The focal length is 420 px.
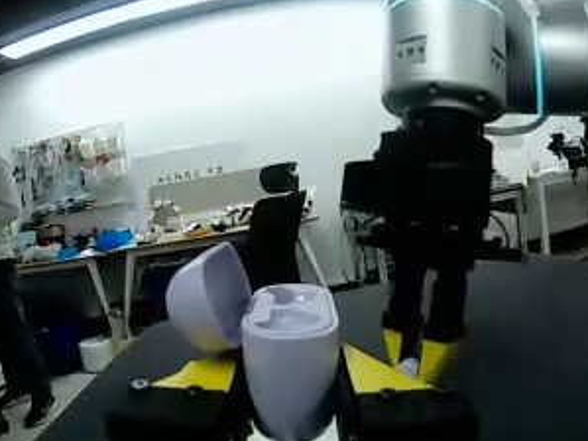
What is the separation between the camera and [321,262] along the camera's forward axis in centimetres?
316.1

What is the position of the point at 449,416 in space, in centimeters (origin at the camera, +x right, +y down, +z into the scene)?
(3.0, 3.9, 7.1)

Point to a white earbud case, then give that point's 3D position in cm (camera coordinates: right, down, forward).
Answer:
(294, 361), at (0.0, 3.4, 9.7)

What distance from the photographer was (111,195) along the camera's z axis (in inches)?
120.67

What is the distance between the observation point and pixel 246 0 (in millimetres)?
3062

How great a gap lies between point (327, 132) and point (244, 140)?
0.634m

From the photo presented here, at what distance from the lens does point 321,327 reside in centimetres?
10.1

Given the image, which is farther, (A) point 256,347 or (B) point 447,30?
(B) point 447,30

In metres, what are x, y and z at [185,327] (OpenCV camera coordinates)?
(-0.029, 0.029, 0.105)

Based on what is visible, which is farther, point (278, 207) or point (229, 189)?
point (229, 189)

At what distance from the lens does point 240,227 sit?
2624mm

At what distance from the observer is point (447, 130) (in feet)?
0.837

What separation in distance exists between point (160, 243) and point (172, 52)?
1.600 meters

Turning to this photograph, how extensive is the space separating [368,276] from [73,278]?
7.194 feet

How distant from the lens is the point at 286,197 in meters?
2.076

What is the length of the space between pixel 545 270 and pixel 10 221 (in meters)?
2.106

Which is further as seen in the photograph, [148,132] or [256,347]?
[148,132]

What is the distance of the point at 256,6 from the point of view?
10.168ft
